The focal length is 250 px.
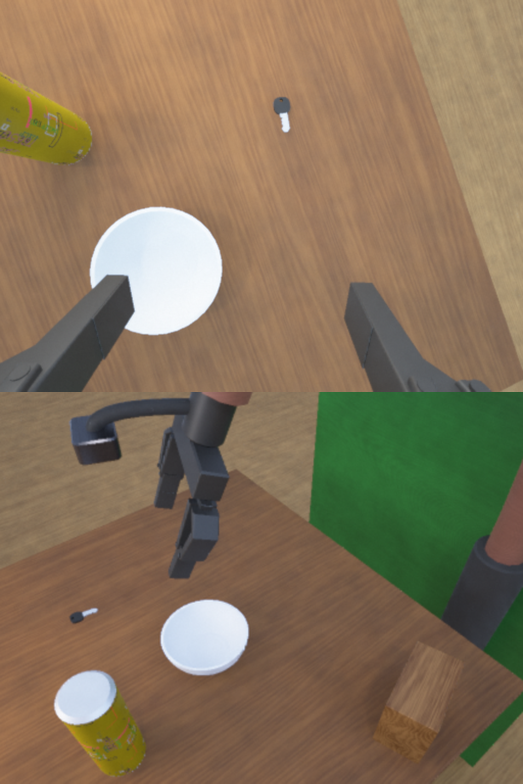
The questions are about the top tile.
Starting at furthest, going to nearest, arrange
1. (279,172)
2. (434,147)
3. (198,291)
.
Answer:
(434,147), (279,172), (198,291)

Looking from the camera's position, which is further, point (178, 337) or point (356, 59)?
point (356, 59)

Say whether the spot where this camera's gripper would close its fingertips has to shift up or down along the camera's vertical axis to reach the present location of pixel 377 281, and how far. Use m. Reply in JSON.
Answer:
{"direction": "down", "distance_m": 0.049}

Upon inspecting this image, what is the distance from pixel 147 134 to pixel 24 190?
129mm

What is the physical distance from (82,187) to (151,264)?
10.4cm

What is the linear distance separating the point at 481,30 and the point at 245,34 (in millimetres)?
1291

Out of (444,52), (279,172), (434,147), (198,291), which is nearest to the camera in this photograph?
(198,291)

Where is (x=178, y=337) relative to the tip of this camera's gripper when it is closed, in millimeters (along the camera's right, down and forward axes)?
(-74, 97, 137)

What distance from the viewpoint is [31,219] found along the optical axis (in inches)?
9.59

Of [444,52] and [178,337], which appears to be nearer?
[178,337]

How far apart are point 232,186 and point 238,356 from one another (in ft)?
0.587

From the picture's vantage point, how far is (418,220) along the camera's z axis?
28.9cm

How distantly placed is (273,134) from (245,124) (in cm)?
3.2

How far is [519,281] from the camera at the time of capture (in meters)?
1.014

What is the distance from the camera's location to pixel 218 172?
0.265 meters

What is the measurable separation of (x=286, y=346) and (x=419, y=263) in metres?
0.178

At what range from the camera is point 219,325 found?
0.857ft

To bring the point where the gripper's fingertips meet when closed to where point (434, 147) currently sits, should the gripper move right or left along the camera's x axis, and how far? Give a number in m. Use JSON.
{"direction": "right", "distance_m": 0.215}

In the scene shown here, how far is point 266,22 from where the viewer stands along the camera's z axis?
0.902 feet

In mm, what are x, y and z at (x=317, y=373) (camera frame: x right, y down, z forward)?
(61, 193, 272)

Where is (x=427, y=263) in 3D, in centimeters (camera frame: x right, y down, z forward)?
(19.3, 7.9, 28.9)

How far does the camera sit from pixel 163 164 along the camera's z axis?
25.9 cm

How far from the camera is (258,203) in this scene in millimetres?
269

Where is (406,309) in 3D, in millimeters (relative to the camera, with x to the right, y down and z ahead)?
(165, 130, 285)

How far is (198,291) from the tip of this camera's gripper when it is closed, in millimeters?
141

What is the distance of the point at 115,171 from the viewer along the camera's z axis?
253 millimetres

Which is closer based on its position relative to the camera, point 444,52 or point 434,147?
point 434,147
